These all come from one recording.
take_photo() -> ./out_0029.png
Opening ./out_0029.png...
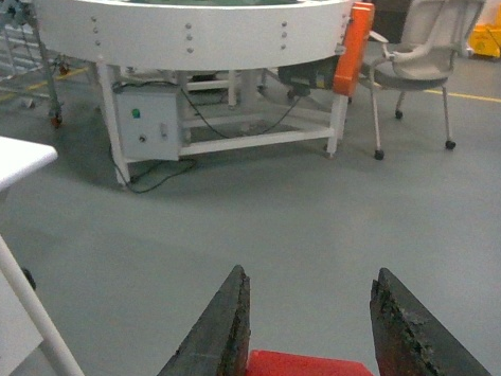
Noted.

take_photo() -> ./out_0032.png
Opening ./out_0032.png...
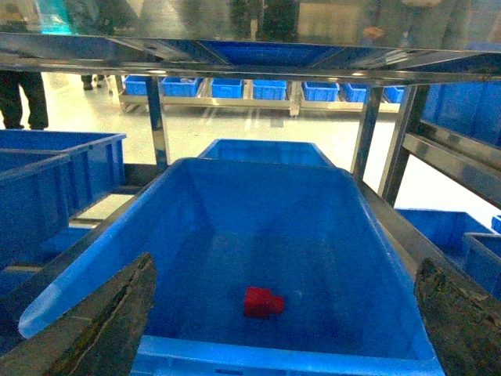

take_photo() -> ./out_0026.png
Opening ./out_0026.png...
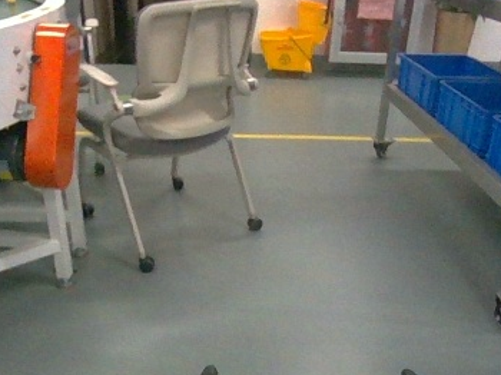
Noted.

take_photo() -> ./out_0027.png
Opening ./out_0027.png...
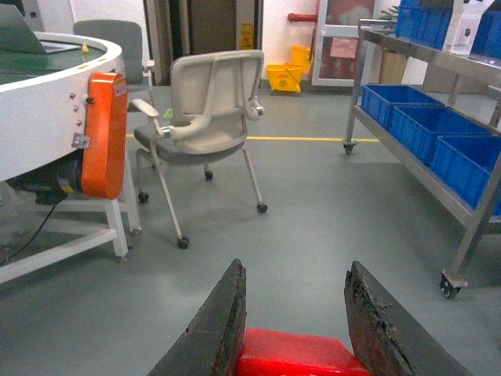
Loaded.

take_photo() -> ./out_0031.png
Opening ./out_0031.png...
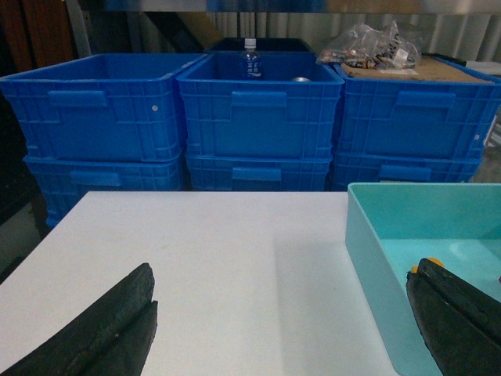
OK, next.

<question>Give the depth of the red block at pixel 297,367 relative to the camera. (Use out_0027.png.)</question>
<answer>0.08 m from the camera.</answer>
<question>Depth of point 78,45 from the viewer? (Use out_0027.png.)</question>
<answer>Estimated at 1.86 m.</answer>
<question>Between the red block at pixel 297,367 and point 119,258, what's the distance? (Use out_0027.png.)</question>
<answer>I'd say 1.68 m.</answer>
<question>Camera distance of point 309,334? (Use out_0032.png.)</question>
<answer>Close to 0.44 m.</answer>
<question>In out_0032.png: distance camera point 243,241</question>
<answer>Around 0.65 m.</answer>
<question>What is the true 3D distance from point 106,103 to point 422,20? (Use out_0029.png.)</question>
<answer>roughly 1.54 m</answer>
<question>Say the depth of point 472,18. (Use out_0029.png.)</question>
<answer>About 2.11 m.</answer>
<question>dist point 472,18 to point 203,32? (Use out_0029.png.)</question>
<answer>roughly 1.42 m</answer>
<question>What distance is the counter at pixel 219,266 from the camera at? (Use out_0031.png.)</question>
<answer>I'd say 0.46 m.</answer>
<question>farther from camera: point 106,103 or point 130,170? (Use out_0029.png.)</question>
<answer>I think point 130,170.</answer>
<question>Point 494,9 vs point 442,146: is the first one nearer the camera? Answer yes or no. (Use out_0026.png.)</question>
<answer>Yes</answer>
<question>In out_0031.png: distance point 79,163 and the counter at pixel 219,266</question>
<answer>0.38 m or so.</answer>
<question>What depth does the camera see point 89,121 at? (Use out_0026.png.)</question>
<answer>It's 2.08 m away.</answer>
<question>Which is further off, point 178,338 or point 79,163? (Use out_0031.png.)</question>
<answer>The farther one is point 79,163.</answer>
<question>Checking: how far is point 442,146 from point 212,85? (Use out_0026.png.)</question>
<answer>0.95 m</answer>
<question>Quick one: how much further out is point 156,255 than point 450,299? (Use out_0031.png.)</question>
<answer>Something like 0.39 m.</answer>
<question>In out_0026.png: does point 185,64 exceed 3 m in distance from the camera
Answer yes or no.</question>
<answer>No</answer>
